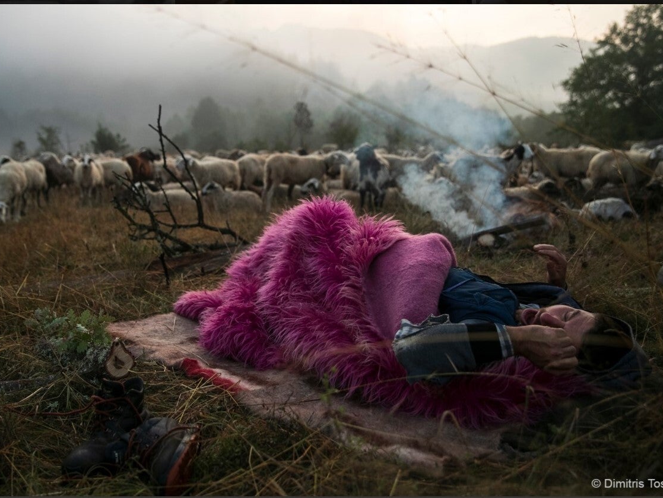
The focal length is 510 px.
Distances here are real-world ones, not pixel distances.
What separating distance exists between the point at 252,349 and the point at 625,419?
1.77m

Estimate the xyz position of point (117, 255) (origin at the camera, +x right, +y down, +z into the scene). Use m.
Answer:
(-2.02, 0.06, 4.84)

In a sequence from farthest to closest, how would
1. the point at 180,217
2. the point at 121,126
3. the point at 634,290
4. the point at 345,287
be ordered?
the point at 121,126, the point at 180,217, the point at 634,290, the point at 345,287

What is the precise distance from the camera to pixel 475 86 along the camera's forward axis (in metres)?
2.26

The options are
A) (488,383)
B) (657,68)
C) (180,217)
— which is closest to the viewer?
(488,383)

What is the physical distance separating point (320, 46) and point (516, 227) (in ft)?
8.63

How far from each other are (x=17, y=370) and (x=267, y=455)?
1568mm

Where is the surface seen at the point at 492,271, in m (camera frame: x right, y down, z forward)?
(1.25, 0.18, 3.99)

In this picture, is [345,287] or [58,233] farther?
[58,233]

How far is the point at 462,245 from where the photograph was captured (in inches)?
190

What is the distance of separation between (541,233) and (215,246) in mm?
3198

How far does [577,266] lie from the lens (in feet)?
11.0

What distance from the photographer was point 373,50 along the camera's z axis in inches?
118

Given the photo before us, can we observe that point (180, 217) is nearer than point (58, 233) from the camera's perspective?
No

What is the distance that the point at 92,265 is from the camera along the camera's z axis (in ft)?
15.0

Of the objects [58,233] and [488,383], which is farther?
[58,233]

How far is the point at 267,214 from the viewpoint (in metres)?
8.76

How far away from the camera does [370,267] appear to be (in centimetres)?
261

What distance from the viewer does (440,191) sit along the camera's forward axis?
7317 millimetres

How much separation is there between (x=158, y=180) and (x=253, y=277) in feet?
6.37

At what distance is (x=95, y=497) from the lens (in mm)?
1508

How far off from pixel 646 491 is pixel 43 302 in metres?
3.52

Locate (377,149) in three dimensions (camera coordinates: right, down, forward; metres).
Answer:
(1.61, -3.45, 17.78)
